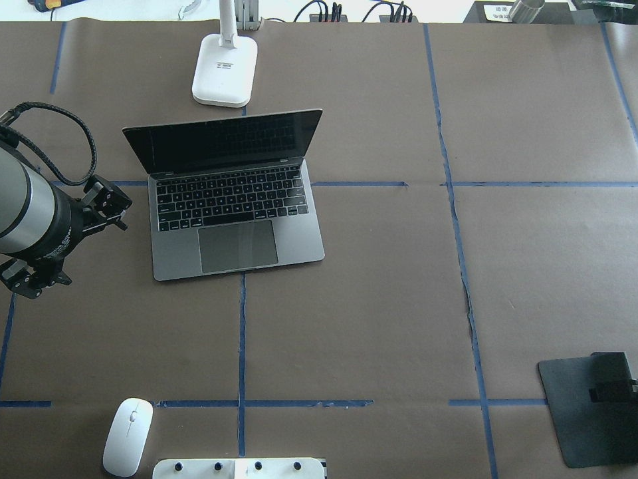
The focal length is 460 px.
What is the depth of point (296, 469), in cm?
71.0
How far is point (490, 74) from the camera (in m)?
0.99
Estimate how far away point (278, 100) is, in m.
0.97
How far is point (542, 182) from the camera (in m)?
0.90
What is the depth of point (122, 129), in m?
0.91
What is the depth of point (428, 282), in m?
0.83
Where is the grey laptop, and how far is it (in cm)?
(190, 167), 89.5 cm
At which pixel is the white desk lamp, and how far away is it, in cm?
(224, 73), 96.6 cm
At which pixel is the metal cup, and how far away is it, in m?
(525, 11), 1.075 m
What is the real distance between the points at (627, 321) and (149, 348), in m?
0.83
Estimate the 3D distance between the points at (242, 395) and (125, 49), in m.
0.76
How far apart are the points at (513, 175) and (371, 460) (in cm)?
59.8
